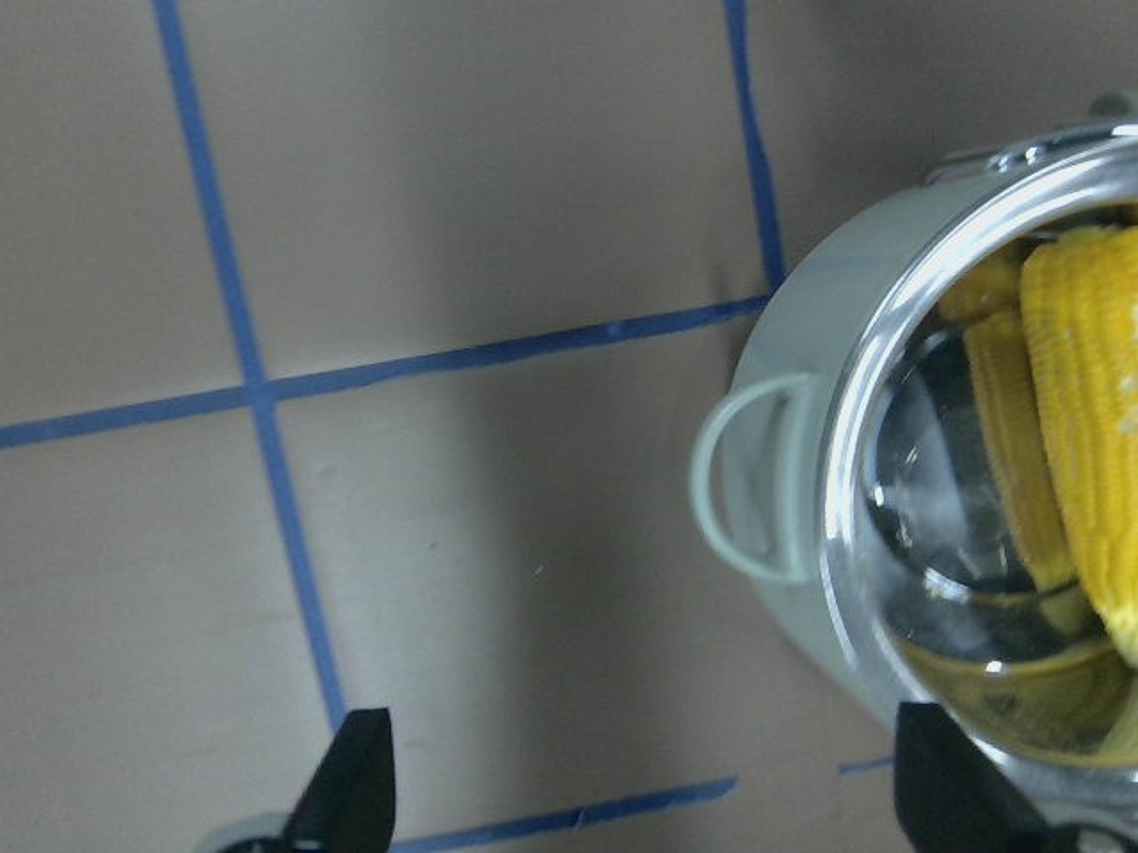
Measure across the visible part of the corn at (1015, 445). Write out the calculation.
True size: about 12.4 cm
Endpoints: (988, 316), (1046, 589)
Size in the image = sqrt((1046 - 988)^2 + (589 - 316)^2) = 279 px
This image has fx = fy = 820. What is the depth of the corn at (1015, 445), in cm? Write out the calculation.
Distance from the camera = focal length * true size / size in the image = 820 * 12.4 / 279 = 36.4 cm
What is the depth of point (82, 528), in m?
0.383
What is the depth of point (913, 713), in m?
0.139
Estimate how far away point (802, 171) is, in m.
0.380
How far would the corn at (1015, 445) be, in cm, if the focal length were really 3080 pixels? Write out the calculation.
Distance from the camera = focal length * true size / size in the image = 3080 * 12.4 / 279 = 136.9 cm
